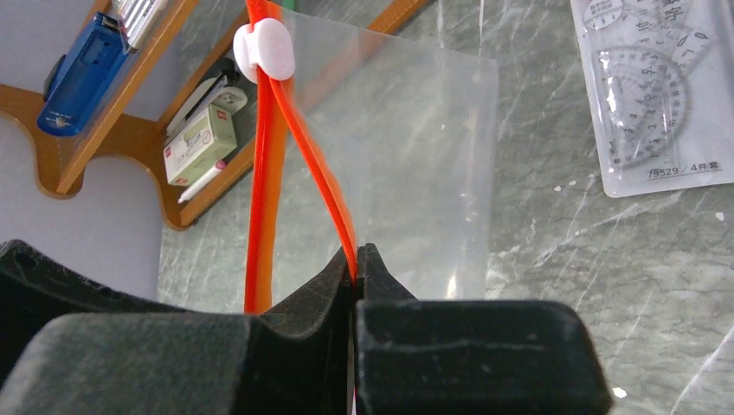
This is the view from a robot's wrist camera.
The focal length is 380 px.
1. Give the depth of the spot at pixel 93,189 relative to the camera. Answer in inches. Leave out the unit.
21.0
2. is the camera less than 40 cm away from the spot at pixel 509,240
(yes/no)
Yes.
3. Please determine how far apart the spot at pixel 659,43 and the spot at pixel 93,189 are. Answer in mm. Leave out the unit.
663
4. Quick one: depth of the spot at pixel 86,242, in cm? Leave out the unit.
53.0
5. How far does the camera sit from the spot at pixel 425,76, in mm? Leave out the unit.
349
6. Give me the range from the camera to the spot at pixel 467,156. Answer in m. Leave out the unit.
0.323
